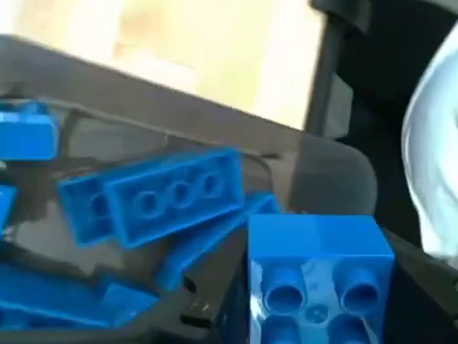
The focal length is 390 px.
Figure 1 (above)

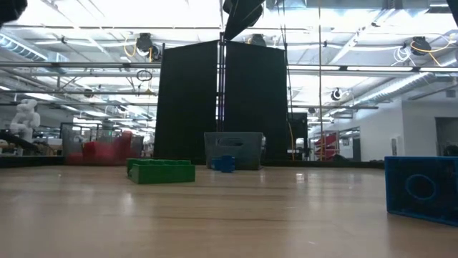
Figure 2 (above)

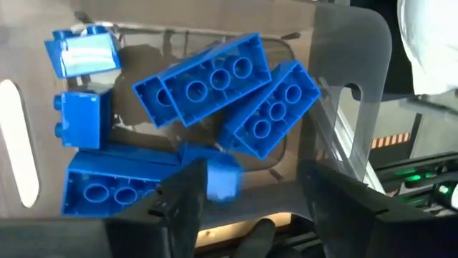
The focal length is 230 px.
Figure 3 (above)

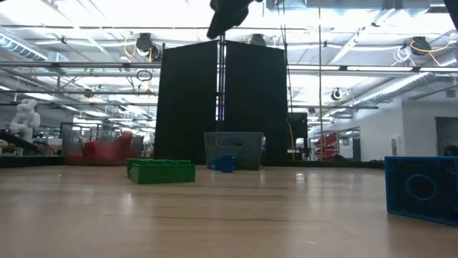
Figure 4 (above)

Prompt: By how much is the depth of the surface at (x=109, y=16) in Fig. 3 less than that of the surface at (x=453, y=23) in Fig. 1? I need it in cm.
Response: 52

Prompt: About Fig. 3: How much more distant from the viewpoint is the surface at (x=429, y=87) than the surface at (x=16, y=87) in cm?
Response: 43

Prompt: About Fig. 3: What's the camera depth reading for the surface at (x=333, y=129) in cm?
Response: 19

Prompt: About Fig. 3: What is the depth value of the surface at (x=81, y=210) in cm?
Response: 13

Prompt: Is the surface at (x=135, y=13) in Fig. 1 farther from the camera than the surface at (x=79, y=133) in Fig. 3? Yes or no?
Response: Yes.

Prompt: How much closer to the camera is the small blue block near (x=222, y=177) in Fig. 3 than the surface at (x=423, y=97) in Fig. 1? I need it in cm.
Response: 48

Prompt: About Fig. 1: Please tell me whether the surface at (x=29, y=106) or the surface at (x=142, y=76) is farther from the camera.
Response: surface at (x=142, y=76)

